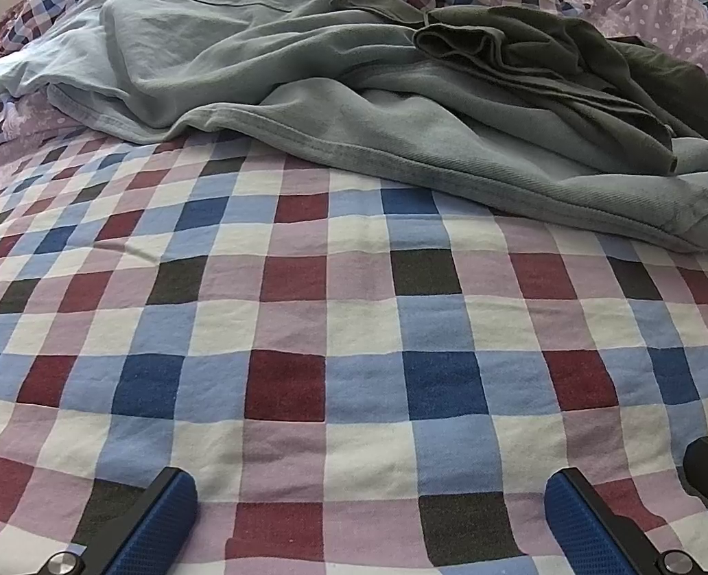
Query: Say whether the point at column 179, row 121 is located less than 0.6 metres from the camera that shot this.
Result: yes
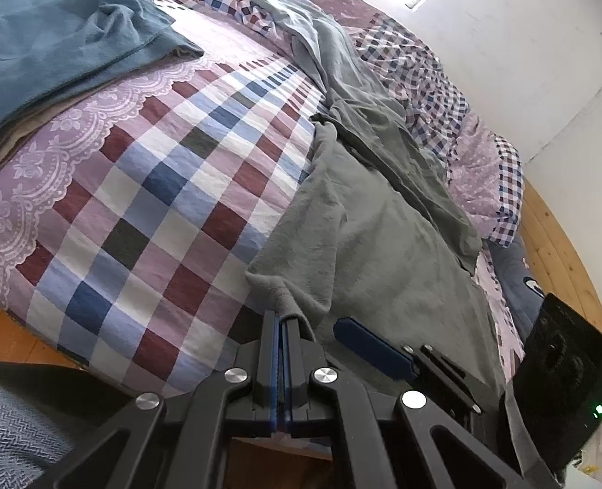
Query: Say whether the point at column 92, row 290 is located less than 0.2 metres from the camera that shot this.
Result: yes
